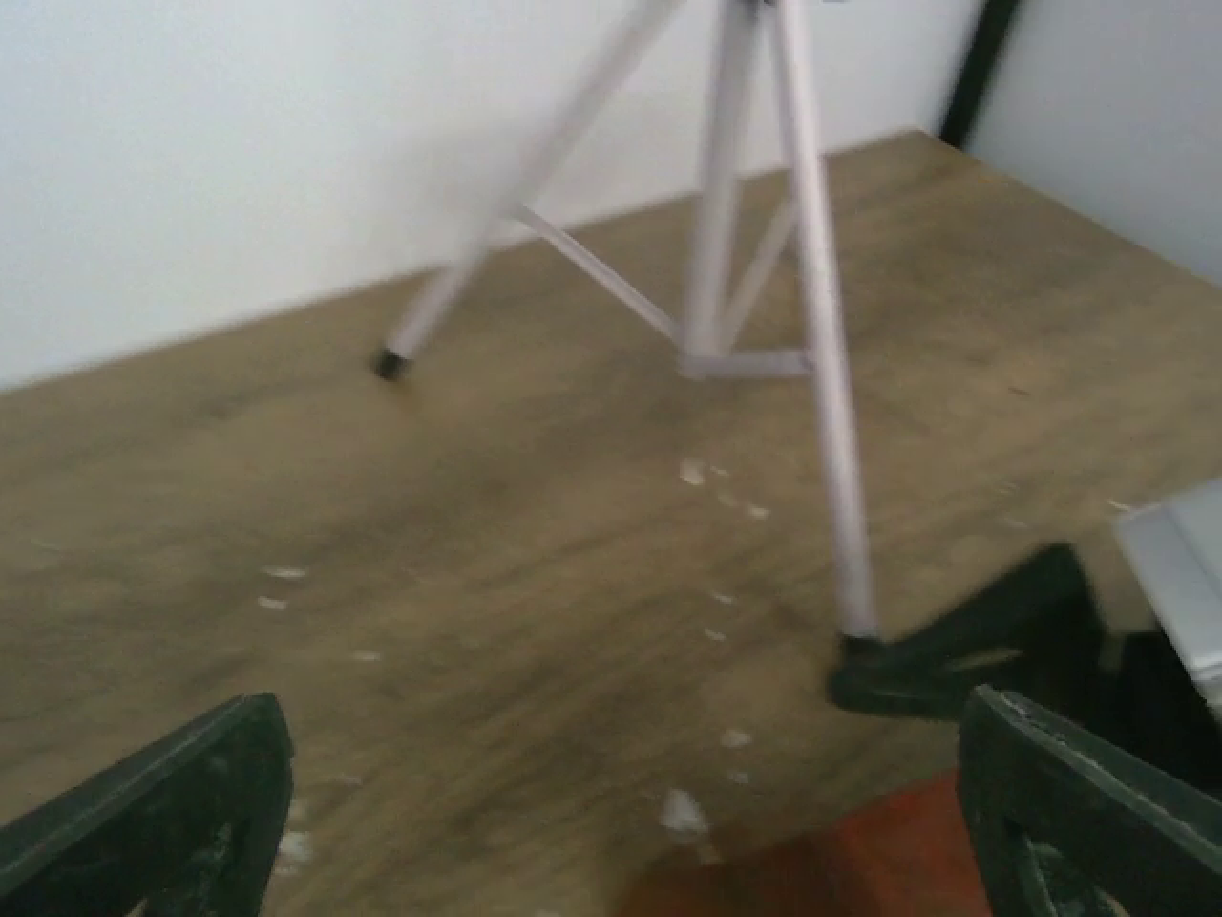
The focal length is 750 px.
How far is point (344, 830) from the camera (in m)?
0.311
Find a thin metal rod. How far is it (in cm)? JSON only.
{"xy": [600, 272], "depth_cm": 43.7}
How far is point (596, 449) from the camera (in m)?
0.464
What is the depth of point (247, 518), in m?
0.420
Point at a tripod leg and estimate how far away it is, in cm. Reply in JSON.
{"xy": [621, 56], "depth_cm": 33.5}
